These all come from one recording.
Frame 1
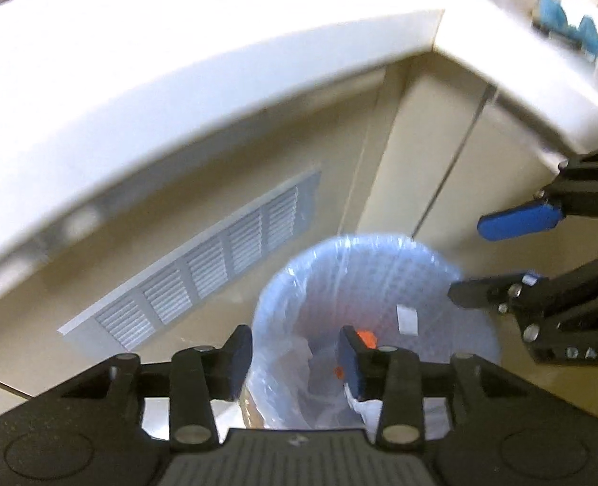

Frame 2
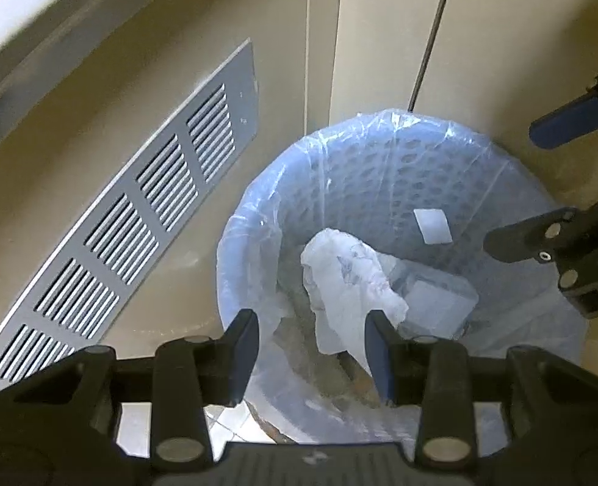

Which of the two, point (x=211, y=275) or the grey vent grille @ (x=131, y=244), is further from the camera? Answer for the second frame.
point (x=211, y=275)
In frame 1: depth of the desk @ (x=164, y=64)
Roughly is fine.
about 101 millimeters
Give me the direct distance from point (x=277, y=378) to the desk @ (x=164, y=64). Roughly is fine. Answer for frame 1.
about 248 millimeters
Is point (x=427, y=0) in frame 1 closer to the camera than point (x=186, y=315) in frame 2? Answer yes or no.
yes
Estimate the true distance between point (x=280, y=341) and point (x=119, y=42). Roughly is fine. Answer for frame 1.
about 252 millimeters
